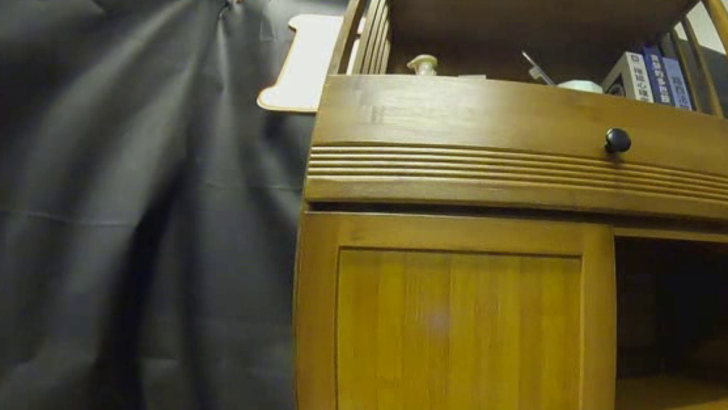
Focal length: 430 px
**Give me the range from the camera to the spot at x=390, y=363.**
0.299 metres

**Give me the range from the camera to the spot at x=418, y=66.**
0.654 metres

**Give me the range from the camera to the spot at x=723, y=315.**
0.398 metres

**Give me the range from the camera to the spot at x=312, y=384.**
0.296 metres

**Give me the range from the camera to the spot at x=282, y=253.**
0.760 metres

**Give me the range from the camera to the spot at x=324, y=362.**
0.301 metres

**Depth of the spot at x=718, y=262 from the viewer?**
0.431 metres

